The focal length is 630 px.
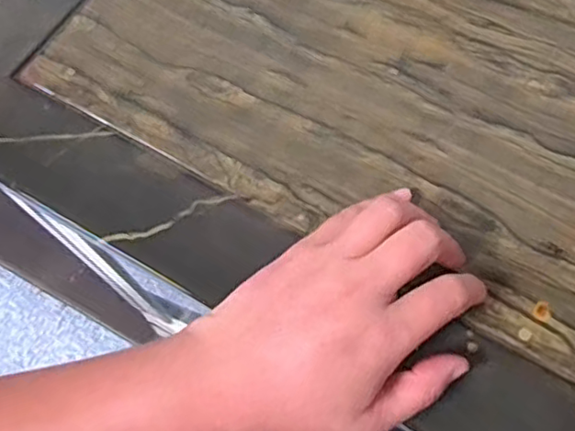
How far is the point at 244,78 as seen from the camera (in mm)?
428

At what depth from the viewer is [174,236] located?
392 mm

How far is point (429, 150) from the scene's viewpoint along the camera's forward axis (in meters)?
0.404

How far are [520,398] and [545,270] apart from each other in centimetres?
7.5

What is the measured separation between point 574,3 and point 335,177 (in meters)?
0.225

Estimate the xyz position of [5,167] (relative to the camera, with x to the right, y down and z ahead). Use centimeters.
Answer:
(-18.1, -3.3, 41.0)

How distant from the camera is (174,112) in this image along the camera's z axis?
419mm

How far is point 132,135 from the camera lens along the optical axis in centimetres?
41.7

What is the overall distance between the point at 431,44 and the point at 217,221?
0.196 meters

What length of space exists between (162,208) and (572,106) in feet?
0.915

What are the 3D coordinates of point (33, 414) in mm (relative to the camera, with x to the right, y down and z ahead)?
(-131, 101, 345)

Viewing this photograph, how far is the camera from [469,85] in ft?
1.371

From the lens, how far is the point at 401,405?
33.2cm

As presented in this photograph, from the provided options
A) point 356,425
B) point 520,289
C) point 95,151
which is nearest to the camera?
point 356,425

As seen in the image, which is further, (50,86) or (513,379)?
(50,86)

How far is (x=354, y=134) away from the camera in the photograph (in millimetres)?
412

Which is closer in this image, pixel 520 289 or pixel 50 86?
pixel 520 289

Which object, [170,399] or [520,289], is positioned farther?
[520,289]

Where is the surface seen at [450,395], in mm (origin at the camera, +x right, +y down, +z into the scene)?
(89, 95, 349)

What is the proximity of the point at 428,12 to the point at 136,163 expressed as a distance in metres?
0.234

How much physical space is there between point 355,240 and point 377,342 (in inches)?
2.09

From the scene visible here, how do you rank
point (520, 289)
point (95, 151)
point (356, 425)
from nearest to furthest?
point (356, 425), point (520, 289), point (95, 151)

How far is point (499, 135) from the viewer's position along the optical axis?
404 mm
